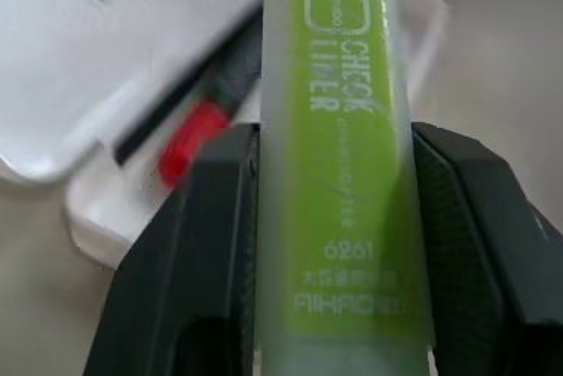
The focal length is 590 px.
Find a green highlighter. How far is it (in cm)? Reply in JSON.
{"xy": [345, 326], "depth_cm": 7.6}
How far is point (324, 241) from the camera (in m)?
0.08
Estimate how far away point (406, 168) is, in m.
0.09
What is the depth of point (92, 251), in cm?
18.1
